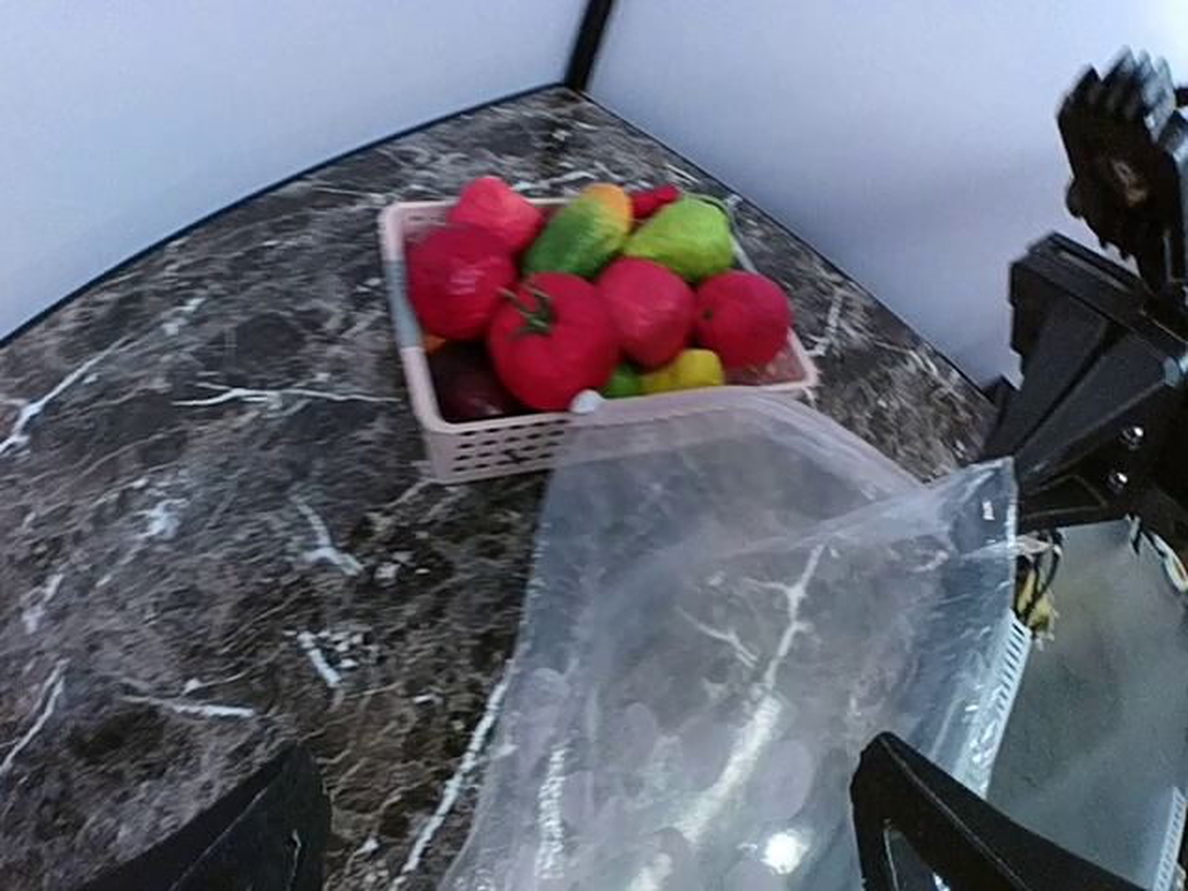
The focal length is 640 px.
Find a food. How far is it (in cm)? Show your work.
Position in the image: (554, 338)
Edges: (498, 374), (605, 307)
Apparent size = √((605 - 498)² + (374 - 307)²) = 126 px
Actual size ≈ 7.2 cm
Distance from the camera = focal length · actual size / apparent size = 640 · 7.2 / 126 = 36.6 cm
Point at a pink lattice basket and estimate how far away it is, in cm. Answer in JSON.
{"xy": [487, 442], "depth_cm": 38.5}
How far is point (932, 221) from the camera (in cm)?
64.6
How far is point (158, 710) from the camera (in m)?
0.296
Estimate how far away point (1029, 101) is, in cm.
48.9
